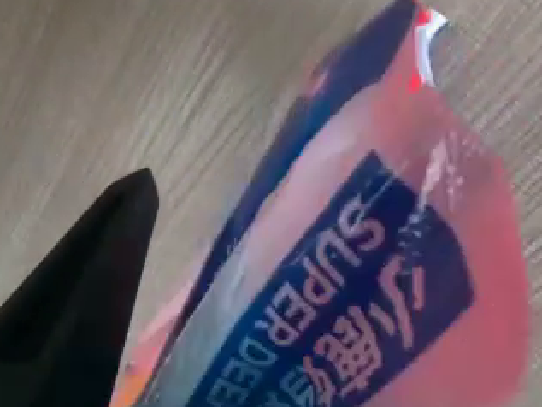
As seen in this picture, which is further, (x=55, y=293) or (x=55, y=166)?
(x=55, y=166)

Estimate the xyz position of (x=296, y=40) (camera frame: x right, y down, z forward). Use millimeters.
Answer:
(11, -63, 214)

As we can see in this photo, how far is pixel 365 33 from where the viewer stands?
20.3 centimetres

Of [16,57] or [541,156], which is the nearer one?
[541,156]

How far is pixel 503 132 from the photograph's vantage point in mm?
199

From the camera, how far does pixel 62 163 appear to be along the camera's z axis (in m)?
0.28

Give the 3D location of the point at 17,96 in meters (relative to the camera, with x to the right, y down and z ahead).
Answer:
(-0.116, -0.050, 0.271)

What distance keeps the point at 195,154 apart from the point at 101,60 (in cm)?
5.6

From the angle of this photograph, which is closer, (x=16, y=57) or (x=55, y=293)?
(x=55, y=293)

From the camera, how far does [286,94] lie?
0.22 metres

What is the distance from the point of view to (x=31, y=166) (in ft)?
0.93

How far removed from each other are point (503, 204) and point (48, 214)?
8.56 inches

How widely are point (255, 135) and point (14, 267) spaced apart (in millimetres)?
166

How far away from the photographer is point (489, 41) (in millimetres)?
189

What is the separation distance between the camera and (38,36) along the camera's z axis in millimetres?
255

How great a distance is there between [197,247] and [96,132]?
0.227 ft

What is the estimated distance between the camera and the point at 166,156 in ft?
0.83
